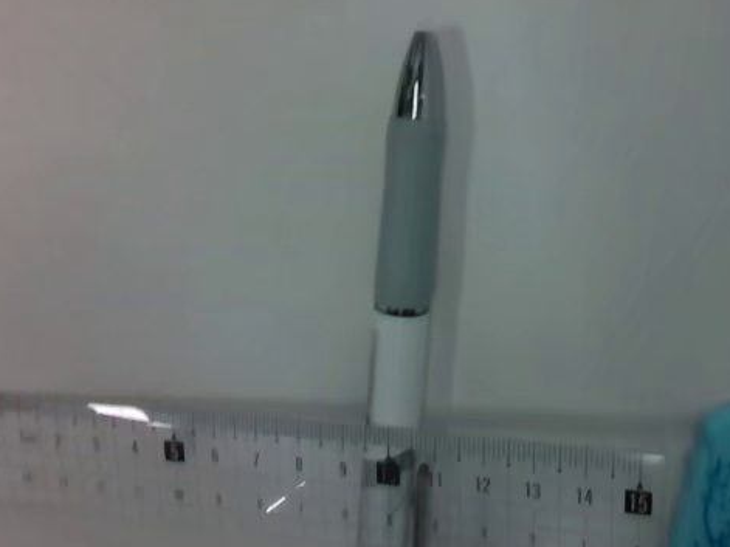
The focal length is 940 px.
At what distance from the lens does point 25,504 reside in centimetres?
22.6

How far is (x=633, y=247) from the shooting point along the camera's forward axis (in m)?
0.185

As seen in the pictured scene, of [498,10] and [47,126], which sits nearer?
[498,10]

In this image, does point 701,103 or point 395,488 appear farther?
point 395,488

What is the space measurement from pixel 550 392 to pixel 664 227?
0.133 ft

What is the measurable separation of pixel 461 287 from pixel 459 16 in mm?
53

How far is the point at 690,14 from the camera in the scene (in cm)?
17.4

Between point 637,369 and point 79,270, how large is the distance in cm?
12.0

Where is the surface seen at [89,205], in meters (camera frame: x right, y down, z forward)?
(-0.060, -0.015, 0.204)

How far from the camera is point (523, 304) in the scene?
0.627ft

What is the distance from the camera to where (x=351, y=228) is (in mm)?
194

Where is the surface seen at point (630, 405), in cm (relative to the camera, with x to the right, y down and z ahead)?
(5.4, 2.7, 19.3)

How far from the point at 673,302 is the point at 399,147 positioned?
62 millimetres

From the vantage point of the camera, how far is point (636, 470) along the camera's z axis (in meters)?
0.196

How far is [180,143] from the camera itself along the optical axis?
197 mm

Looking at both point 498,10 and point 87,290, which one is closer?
point 498,10

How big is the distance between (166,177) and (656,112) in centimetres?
9.9

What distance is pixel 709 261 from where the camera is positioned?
0.183 metres

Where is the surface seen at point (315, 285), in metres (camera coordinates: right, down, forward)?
(-0.010, 0.003, 0.199)

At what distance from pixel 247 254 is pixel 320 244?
0.053ft

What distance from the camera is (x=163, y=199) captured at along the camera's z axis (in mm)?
200
